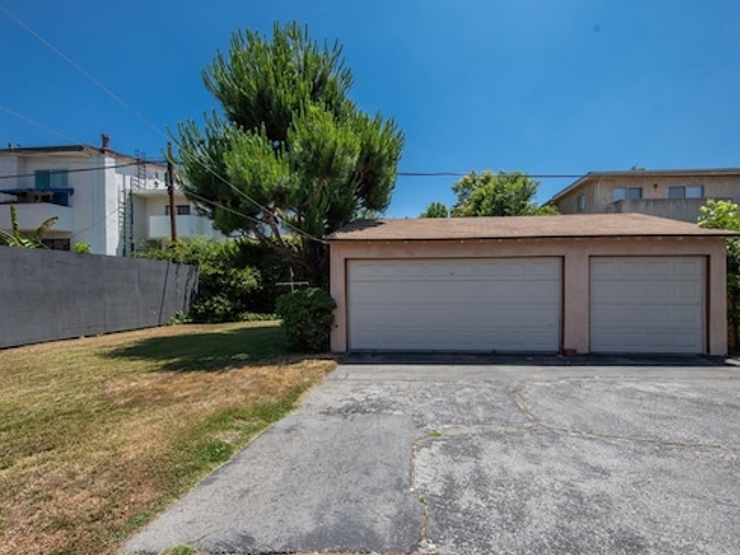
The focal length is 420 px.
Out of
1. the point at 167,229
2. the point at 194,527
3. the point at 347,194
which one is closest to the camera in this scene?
the point at 194,527

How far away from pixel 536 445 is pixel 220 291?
614 inches

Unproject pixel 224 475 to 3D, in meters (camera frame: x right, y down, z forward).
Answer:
(-1.17, 1.62, 3.48)

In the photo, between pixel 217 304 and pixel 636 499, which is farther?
pixel 217 304

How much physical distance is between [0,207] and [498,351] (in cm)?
2518

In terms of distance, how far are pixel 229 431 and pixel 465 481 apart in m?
2.53

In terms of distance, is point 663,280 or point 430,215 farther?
point 430,215

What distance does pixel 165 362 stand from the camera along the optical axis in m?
8.67

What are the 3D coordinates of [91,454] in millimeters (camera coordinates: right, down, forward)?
(-2510, 1613, 3962)

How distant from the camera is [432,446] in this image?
13.0 feet

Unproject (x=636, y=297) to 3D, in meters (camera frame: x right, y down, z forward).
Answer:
(5.73, 0.42, 8.60)

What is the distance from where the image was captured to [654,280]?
28.0 feet

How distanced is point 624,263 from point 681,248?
1.17 m

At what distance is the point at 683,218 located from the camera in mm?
18056

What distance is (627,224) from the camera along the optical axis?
9.60 meters

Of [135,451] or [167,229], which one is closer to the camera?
[135,451]

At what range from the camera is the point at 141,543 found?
2.58 meters

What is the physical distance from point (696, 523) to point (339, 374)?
5.47 metres

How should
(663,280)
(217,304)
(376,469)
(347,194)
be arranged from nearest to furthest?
1. (376,469)
2. (663,280)
3. (347,194)
4. (217,304)

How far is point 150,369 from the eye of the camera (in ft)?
26.0

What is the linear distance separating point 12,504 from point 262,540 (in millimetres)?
1948

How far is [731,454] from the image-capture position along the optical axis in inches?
141

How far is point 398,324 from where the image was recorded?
9.43 metres
